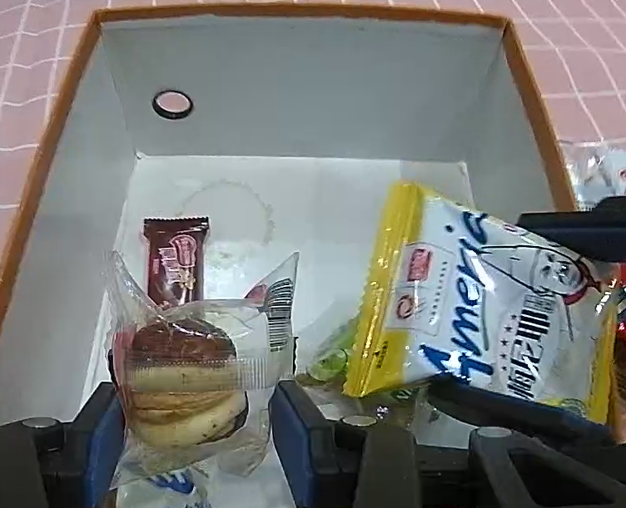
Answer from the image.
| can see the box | yes |
